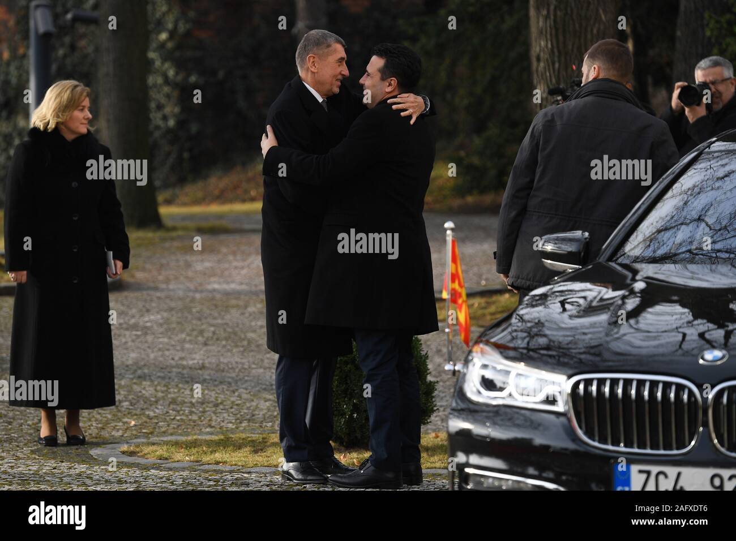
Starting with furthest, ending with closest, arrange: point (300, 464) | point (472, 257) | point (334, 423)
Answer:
1. point (472, 257)
2. point (334, 423)
3. point (300, 464)

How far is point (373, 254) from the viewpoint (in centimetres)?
1070

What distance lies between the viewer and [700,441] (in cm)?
744

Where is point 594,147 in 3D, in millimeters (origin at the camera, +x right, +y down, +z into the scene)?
(1138, -619, 11844)

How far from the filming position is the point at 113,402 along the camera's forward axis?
1465 cm

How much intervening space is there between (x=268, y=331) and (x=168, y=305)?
15.4m

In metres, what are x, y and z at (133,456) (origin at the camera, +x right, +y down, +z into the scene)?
(-1.36, 1.08, 13.66)

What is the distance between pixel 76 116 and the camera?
14.3 meters

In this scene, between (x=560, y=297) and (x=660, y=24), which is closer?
(x=560, y=297)

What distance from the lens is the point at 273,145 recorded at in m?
11.0

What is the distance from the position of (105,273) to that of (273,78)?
4487 cm

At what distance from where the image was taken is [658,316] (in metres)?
8.25

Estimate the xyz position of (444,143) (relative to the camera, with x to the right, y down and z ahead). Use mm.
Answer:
(1894, -3138, 58125)

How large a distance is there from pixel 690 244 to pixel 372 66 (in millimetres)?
1967

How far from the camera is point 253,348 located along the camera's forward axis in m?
22.1

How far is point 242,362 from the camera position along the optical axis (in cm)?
2089

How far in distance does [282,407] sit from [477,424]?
131 inches

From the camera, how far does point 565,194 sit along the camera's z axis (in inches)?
468

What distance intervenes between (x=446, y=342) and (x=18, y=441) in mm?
8426

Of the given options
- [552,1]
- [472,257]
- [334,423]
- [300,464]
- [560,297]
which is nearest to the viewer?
[560,297]

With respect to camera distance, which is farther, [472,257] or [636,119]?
[472,257]

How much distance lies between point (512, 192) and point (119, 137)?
25536mm

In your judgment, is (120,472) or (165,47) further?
(165,47)
